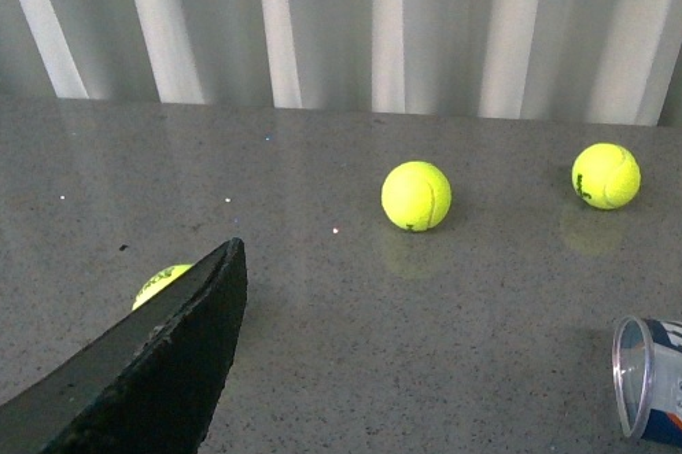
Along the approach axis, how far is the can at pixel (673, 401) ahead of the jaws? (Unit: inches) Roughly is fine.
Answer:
Still 5 inches.
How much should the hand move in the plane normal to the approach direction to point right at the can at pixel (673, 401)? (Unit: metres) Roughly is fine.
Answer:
Move 0.15 metres to the right and 0.23 metres down.
